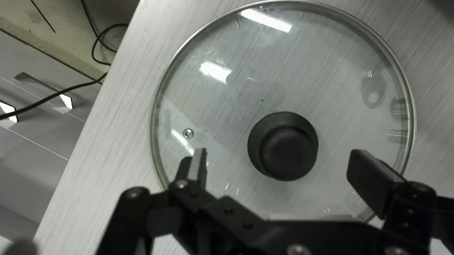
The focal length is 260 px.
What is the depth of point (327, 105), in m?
0.254
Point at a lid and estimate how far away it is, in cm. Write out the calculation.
Position in the image: (282, 92)
Opposite edges: (165, 72), (411, 144)
Size in pixels = √((411 − 165)² + (144 − 72)²) = 256 px
Actual size ≈ 25.2 cm
Depth = focal length × actual size ÷ size in pixels = 260 × 25.2 ÷ 256 = 25.6 cm
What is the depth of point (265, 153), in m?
0.201
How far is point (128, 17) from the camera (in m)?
1.085
